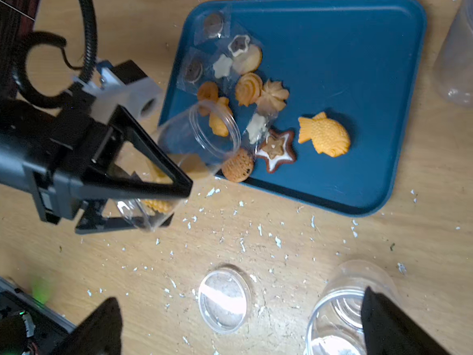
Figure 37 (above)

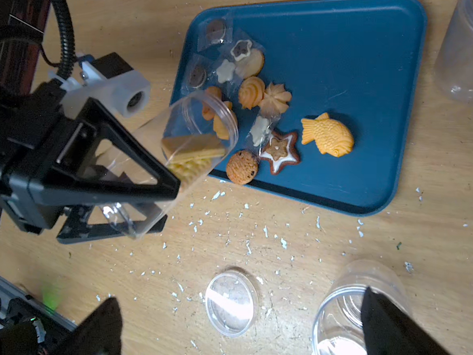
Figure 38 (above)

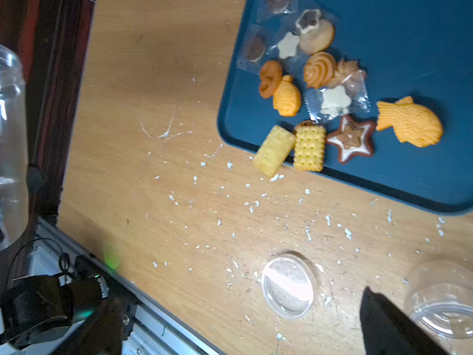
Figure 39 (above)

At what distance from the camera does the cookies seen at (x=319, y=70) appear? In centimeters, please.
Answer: 29.7 centimeters
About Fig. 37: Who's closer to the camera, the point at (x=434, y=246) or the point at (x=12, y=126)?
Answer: the point at (x=12, y=126)
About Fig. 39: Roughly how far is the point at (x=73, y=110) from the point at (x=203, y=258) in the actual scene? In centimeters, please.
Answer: 55.1 centimeters
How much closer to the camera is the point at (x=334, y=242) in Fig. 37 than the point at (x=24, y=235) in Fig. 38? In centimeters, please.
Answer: 26.6 centimeters
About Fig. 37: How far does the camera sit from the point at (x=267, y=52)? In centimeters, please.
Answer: 33.6 centimeters
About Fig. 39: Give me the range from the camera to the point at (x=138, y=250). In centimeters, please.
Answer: 49.0 centimeters
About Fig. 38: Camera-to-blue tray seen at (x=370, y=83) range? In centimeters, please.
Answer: 28.3 centimeters
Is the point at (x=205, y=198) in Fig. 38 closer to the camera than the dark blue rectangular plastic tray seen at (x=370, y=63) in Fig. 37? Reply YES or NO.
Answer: NO
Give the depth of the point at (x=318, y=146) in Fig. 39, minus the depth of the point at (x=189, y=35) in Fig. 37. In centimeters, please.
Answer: -9.4 centimeters
